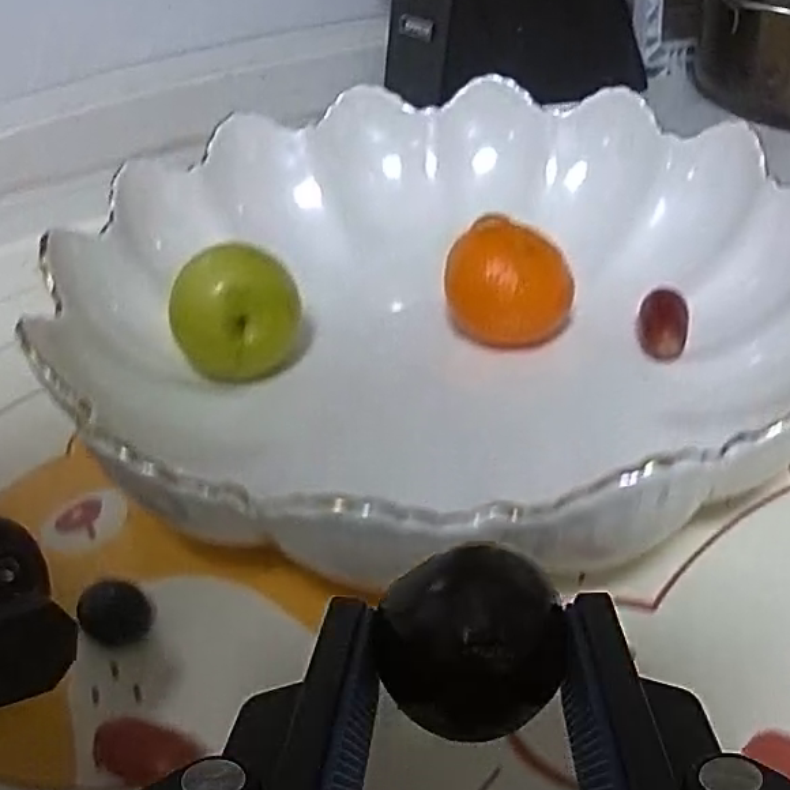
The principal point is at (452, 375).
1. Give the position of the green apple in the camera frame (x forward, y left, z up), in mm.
[278, 80, 33]
